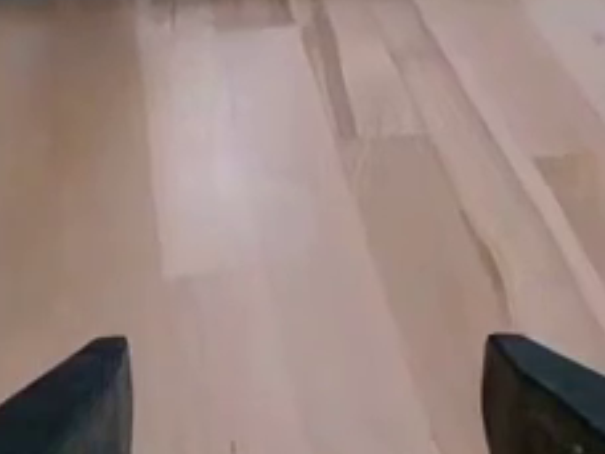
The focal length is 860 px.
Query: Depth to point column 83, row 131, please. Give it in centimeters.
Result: 43.8 centimetres
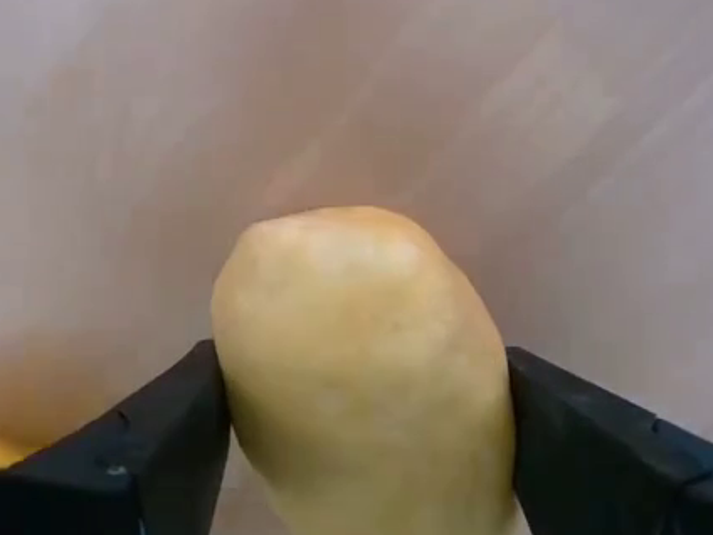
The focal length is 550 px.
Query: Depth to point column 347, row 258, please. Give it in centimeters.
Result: 8.4 centimetres
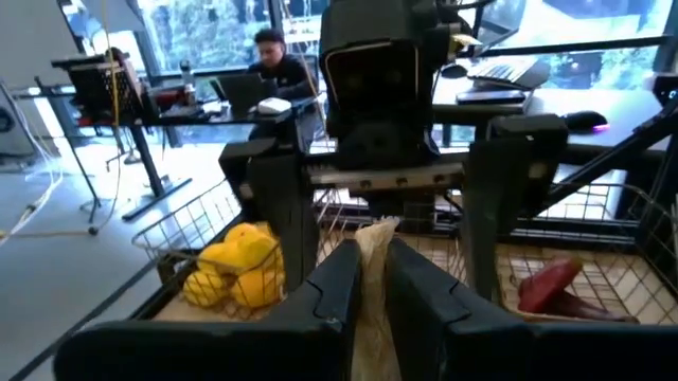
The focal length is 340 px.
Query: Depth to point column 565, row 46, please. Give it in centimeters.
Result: 284.1 centimetres
